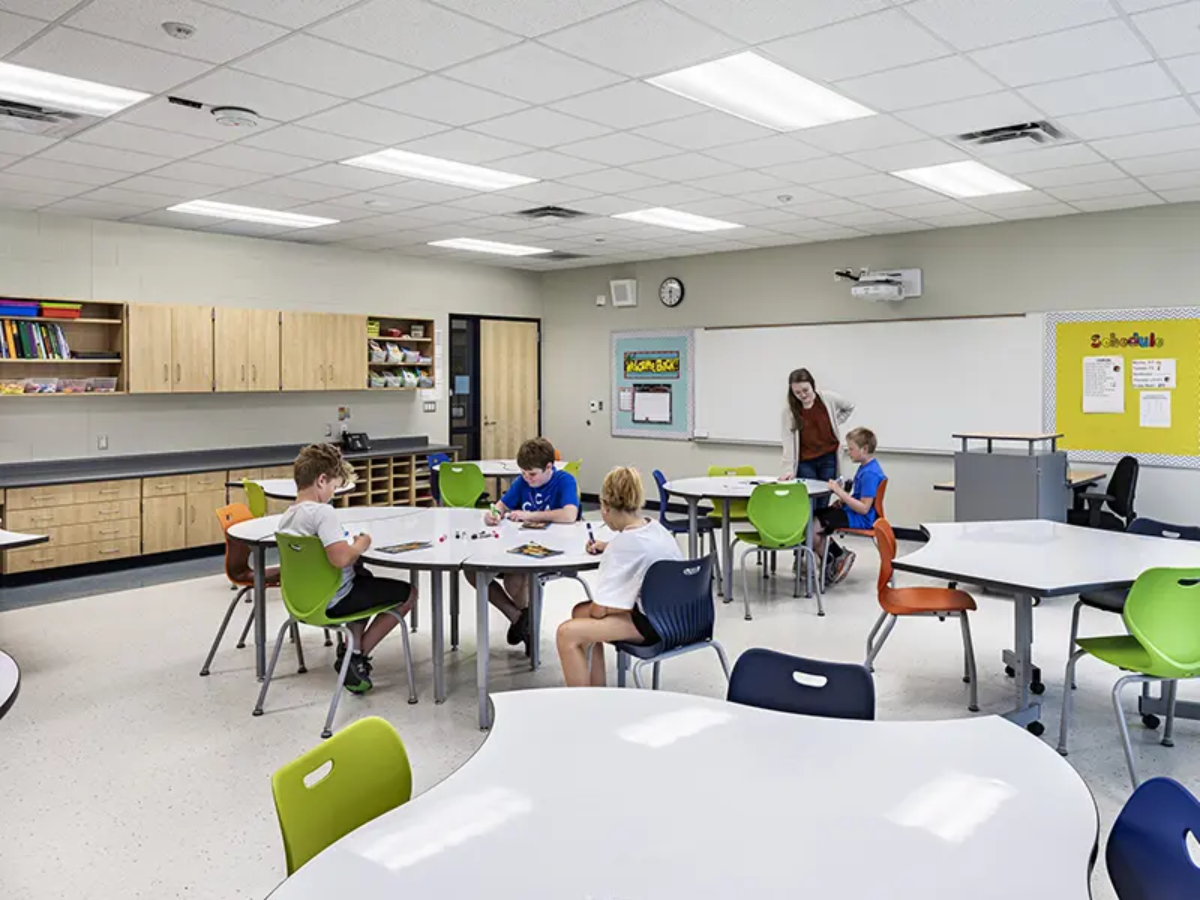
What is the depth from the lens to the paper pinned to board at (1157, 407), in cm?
712.9
